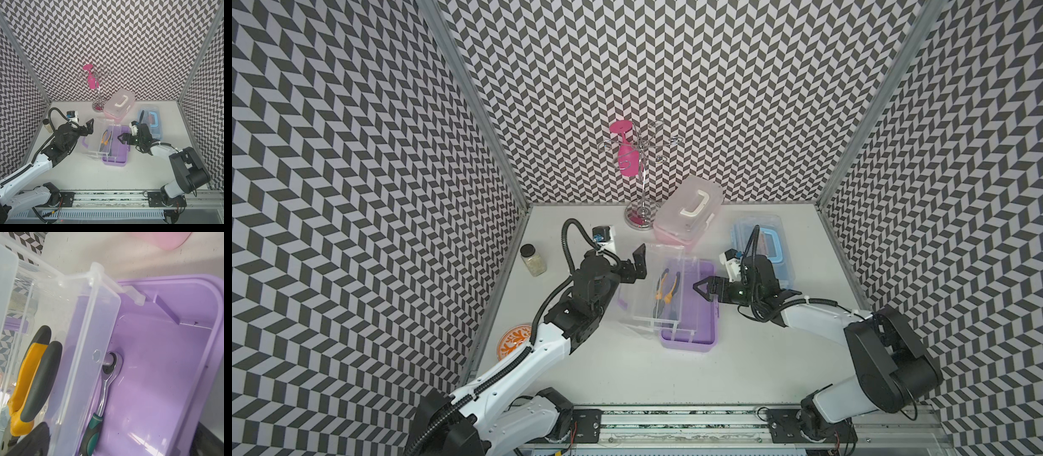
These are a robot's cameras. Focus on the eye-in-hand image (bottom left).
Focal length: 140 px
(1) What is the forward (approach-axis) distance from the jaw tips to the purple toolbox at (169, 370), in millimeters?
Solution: 64 mm.
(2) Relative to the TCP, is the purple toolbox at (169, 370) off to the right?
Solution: Yes.
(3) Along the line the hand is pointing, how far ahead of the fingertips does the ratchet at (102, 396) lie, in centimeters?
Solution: 8.4 cm.
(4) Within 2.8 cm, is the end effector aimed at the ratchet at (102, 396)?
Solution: No.
